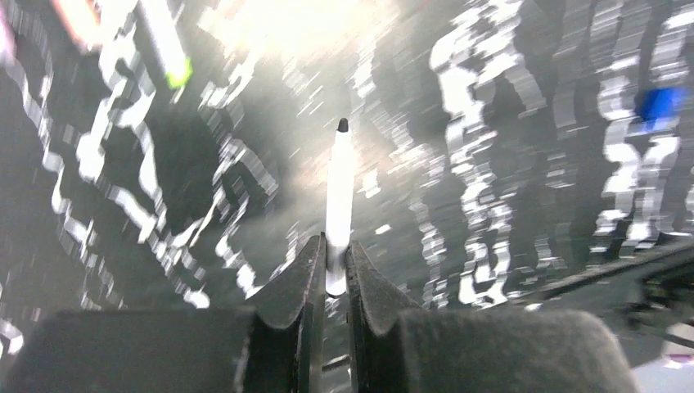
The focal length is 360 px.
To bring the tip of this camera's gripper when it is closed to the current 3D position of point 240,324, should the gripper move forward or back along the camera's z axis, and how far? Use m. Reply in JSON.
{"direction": "back", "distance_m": 0.114}

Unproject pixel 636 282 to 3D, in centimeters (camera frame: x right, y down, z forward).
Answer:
(28.7, 8.0, 33.9)

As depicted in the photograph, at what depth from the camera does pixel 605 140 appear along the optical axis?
27.9cm

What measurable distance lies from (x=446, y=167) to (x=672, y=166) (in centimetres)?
22.6

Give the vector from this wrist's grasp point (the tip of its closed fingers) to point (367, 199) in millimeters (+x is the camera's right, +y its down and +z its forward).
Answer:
(20, -19, 90)

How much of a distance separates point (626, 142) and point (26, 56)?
0.40 metres

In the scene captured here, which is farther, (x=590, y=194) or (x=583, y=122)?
(x=590, y=194)

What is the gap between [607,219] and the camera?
0.30 metres

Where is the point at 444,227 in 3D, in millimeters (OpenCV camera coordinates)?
(77, 20, 262)

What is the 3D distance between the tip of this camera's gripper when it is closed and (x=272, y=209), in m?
0.09

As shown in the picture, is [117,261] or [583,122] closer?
[117,261]

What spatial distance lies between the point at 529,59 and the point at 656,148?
0.16m

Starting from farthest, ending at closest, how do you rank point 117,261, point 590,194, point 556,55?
point 590,194, point 556,55, point 117,261

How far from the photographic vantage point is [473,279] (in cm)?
28.4

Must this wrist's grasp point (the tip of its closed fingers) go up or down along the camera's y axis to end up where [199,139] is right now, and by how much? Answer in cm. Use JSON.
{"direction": "up", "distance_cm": 5.3}

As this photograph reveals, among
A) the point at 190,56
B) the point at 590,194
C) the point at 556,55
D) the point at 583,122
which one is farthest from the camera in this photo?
the point at 590,194

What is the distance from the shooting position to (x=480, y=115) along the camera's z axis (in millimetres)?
244

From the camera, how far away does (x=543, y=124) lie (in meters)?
0.26

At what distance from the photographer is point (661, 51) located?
269mm

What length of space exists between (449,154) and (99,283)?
23.7cm

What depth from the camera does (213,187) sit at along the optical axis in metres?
0.21

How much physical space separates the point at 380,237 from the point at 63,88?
0.20 meters

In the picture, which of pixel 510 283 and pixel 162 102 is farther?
pixel 510 283

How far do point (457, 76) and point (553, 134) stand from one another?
0.313 feet

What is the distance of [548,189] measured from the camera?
278 millimetres

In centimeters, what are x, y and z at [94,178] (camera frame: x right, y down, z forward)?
(-13.5, -1.1, 19.2)

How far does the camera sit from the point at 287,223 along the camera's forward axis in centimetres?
22.9
